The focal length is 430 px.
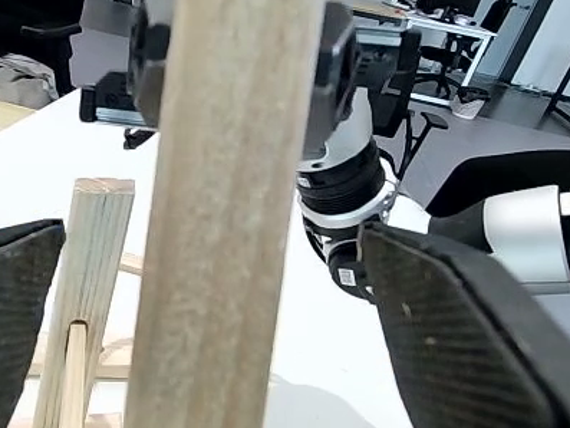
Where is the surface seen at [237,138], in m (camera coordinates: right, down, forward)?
(-0.007, -0.011, 0.063)

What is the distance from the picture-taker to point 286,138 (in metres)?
0.066

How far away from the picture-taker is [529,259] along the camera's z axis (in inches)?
12.75

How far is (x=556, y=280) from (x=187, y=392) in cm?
32.0

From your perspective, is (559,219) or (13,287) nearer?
(13,287)

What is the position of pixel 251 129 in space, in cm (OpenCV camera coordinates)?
(-0.5, -1.2, 6.4)

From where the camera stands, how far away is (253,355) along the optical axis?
7.5cm

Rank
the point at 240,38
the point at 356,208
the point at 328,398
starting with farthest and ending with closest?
the point at 328,398
the point at 356,208
the point at 240,38

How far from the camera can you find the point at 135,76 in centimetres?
10.9

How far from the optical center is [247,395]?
0.077 meters

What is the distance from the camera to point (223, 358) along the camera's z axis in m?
0.073

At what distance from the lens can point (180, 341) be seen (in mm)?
71

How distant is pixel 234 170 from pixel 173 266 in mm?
18

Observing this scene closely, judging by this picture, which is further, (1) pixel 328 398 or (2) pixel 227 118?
(1) pixel 328 398

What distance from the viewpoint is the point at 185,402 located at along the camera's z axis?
7.5cm

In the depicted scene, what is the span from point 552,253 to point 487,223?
0.134ft

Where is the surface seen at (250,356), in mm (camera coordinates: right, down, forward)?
(-6, 25, 75)

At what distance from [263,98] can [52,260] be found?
0.058 m

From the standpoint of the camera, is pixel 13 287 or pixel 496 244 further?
pixel 496 244

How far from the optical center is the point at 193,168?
63 millimetres

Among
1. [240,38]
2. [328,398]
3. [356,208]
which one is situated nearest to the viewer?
[240,38]
